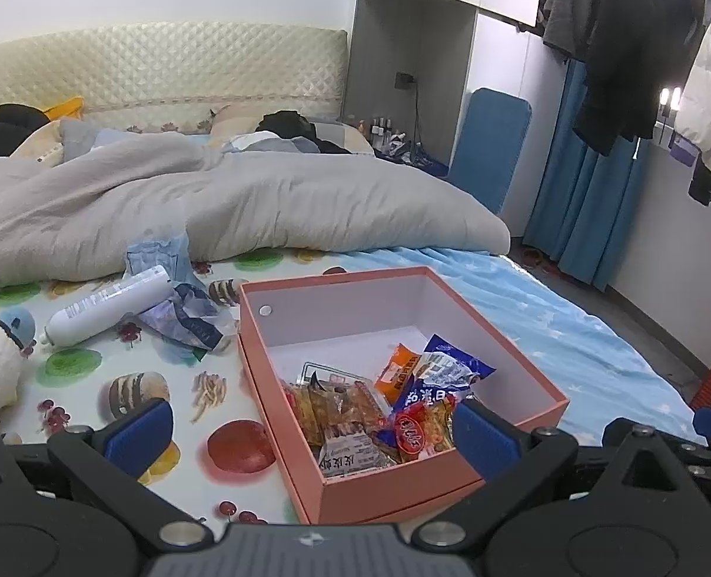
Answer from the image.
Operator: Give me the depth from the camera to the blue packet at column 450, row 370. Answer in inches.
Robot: The blue packet at column 450, row 370 sits about 22.4 inches away.
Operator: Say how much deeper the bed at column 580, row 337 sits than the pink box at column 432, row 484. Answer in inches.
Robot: About 15.7 inches.
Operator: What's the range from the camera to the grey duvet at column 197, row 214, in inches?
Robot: Looks like 31.5 inches.
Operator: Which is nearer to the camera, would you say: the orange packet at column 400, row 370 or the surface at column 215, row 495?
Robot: The surface at column 215, row 495.
